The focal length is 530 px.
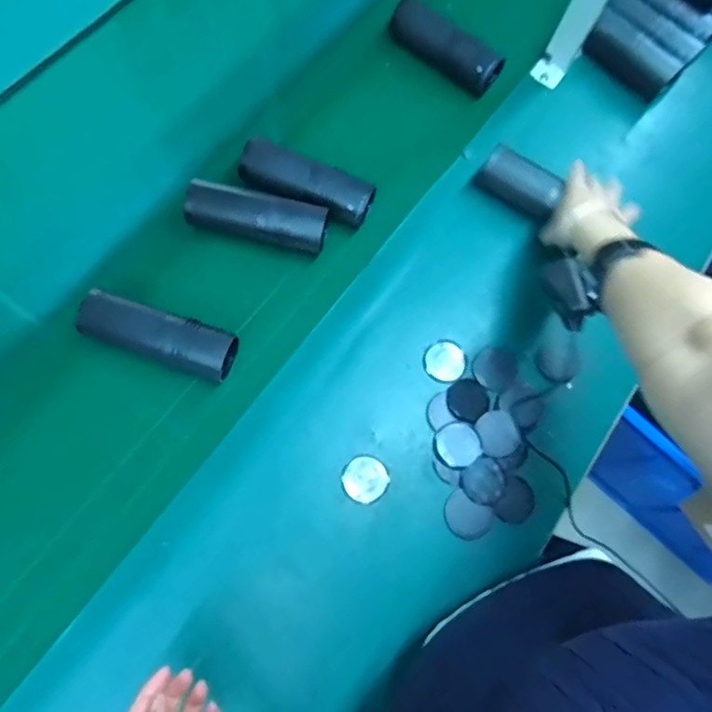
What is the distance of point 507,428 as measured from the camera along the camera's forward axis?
598 mm

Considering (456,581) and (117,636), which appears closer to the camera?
(117,636)

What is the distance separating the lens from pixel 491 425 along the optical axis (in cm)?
60.0

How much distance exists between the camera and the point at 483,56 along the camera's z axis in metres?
0.713

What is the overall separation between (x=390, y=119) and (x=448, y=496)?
60.5 cm

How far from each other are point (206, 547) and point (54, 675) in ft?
0.548

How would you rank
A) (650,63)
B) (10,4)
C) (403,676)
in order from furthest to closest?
(10,4), (650,63), (403,676)

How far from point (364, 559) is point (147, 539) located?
0.738ft

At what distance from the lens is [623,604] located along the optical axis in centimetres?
43.6

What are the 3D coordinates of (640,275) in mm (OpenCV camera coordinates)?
(240, -68, 451)

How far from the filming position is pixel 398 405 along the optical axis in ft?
1.975

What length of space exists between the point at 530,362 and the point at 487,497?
17.2 centimetres

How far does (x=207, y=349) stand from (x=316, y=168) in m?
0.251

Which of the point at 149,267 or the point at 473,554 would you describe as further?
the point at 149,267

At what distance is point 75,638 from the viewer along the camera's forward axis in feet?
1.632

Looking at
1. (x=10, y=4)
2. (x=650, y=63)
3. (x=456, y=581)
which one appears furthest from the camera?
(x=10, y=4)

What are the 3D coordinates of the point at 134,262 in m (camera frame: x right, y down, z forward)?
(-0.275, -0.116, 0.665)

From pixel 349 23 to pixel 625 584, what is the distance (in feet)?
2.704

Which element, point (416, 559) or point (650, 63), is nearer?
point (416, 559)

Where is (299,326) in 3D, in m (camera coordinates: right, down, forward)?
(-0.071, -0.037, 0.670)

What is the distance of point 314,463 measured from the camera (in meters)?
0.585

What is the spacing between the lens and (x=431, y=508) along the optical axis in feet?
1.903

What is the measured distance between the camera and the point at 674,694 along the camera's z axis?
203 mm
